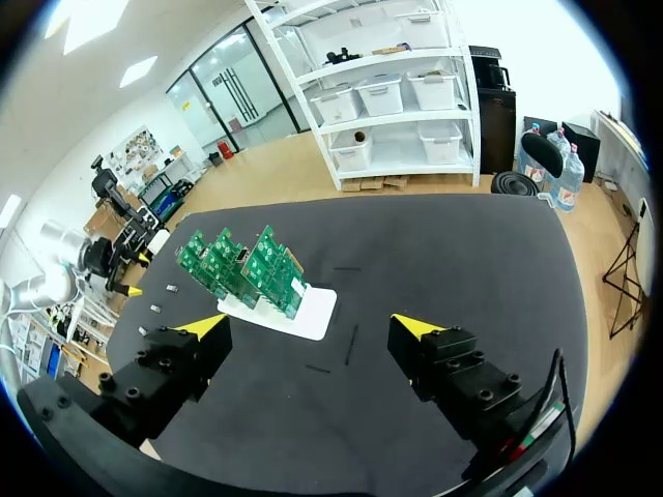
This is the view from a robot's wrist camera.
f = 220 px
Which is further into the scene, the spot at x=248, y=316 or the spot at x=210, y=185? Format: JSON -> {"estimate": "spot at x=210, y=185"}
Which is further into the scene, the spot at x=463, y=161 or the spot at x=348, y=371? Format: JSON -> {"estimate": "spot at x=463, y=161"}
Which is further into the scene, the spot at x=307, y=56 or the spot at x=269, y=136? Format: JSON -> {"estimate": "spot at x=269, y=136"}
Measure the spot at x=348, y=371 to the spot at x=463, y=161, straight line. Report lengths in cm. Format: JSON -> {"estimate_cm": 162}
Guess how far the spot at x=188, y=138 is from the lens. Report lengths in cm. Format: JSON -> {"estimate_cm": 401}
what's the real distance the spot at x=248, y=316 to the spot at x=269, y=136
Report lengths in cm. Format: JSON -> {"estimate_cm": 399}
